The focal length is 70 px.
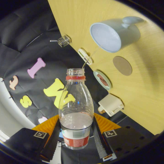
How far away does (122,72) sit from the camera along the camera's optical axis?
0.304m

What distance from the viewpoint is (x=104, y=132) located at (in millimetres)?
65

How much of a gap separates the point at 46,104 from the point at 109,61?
3.093 feet

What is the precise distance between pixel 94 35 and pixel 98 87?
71.9cm

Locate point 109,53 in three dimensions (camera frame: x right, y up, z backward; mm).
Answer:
(119, 140, -284)

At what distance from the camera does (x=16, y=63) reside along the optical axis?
0.802 metres

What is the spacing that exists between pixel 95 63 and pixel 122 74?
0.270m

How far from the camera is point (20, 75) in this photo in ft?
2.713

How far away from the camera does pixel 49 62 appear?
0.803 metres

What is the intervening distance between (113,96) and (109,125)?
1.920 feet

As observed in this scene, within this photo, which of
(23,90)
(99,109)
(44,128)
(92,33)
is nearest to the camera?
(44,128)

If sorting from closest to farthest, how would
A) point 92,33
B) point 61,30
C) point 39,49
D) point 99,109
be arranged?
point 92,33
point 61,30
point 99,109
point 39,49

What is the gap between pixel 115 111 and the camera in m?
0.502

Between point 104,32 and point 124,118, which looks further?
point 124,118

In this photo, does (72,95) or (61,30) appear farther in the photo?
(61,30)

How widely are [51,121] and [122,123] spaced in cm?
108.1

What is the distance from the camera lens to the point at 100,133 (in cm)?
6.8

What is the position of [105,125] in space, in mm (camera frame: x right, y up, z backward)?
(36, -71, -87)

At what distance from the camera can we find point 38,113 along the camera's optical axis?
0.907 m

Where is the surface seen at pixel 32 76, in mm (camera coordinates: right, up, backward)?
(-661, 97, -833)

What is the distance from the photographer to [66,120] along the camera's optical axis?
9.4 centimetres

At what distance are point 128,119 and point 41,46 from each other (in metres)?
1.636
